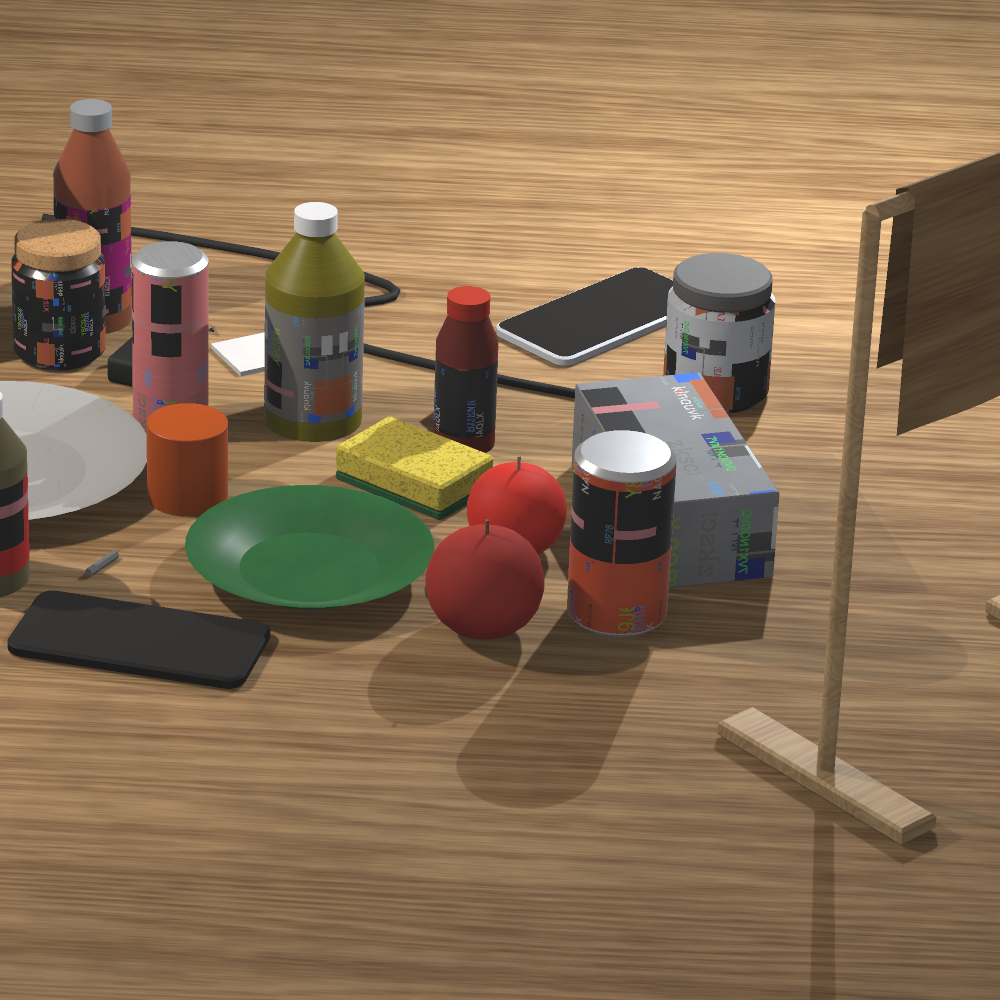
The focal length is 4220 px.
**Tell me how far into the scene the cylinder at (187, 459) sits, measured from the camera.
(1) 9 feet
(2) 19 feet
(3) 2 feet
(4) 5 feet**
1

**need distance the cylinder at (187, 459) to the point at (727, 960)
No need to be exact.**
2 feet.

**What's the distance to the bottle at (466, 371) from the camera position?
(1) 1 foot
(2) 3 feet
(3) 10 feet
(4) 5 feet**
3

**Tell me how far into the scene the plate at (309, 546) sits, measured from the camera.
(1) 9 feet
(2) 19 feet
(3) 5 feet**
1

